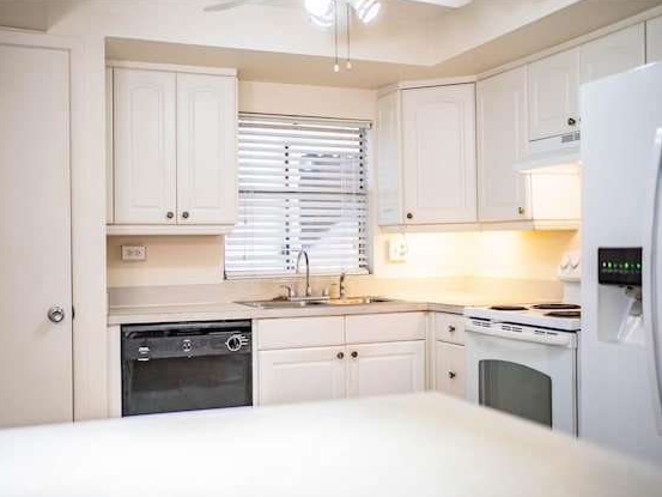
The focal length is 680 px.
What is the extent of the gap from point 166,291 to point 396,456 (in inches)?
122

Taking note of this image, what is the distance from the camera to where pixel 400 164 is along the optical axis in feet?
12.9

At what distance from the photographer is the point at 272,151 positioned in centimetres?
405

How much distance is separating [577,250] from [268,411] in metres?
2.51

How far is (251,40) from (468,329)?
5.75 ft

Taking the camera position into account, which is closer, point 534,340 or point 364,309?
point 534,340

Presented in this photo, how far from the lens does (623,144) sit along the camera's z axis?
2.28 m

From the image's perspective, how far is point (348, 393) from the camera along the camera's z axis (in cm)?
350

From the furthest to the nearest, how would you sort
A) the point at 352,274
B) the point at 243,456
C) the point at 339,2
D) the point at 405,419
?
the point at 352,274, the point at 339,2, the point at 405,419, the point at 243,456

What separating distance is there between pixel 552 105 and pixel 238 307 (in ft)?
6.07

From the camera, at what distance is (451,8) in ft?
11.3

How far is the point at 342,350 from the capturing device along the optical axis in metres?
3.48

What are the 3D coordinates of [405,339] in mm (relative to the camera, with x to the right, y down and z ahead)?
(393, 481, 3608)

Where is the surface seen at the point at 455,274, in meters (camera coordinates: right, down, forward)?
(0.81, 0.17, 4.43)

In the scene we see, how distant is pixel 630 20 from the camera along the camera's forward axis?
291 centimetres

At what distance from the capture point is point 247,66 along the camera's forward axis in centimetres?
364

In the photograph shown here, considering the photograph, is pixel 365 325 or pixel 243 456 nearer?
pixel 243 456

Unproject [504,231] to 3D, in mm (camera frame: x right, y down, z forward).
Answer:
(1032, -100, 4050)

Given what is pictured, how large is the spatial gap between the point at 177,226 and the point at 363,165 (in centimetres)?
130

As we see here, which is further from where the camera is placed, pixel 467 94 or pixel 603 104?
pixel 467 94

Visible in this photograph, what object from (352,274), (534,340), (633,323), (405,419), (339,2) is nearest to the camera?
(405,419)

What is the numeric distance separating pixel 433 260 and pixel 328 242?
0.72 meters

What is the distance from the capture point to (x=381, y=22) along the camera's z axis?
3561 millimetres
